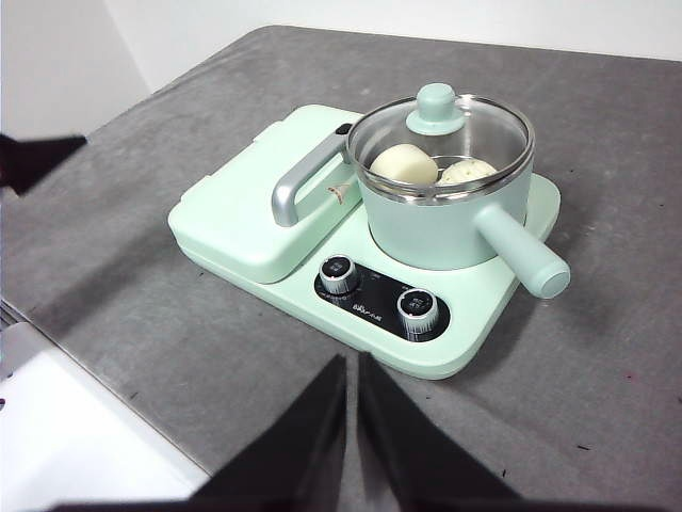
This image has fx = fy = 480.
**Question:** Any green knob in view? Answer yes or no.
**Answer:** yes

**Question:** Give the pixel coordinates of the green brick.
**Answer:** not in the image

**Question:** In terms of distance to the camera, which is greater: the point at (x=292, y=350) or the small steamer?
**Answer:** point at (x=292, y=350)

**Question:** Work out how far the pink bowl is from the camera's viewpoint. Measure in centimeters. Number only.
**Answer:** no pink bowl in view

